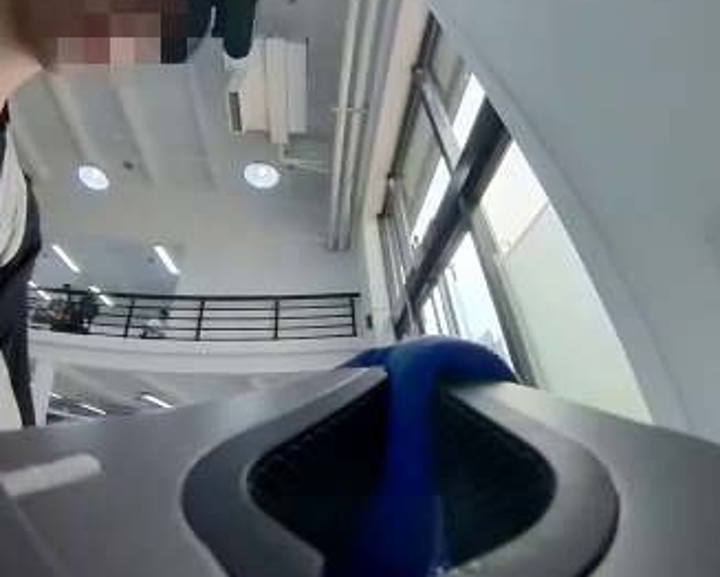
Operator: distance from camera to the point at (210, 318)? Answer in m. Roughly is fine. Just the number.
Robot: 5.18
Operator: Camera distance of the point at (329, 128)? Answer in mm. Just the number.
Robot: 4486
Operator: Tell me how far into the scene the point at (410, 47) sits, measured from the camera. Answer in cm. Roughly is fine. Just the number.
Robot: 272
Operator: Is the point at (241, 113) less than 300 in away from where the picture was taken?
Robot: yes
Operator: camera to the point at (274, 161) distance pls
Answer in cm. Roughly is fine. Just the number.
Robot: 486
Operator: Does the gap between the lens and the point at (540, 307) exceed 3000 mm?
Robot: no
